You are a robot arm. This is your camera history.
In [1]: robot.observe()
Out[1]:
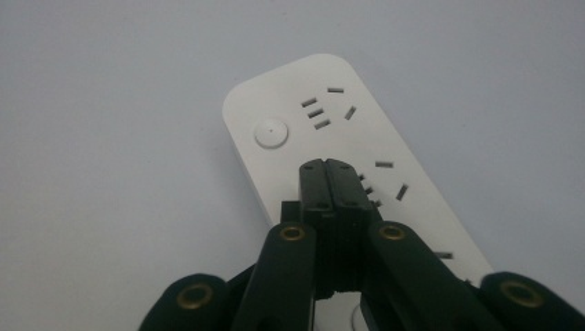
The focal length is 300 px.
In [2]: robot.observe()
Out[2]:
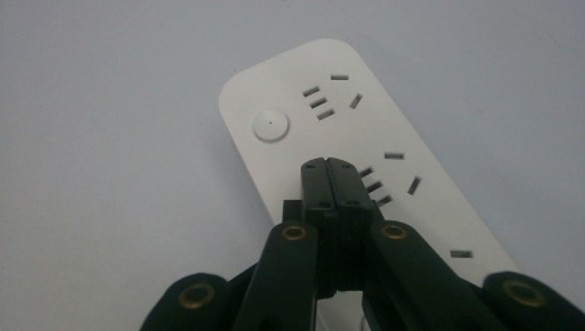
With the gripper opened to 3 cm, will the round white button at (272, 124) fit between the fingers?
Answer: yes
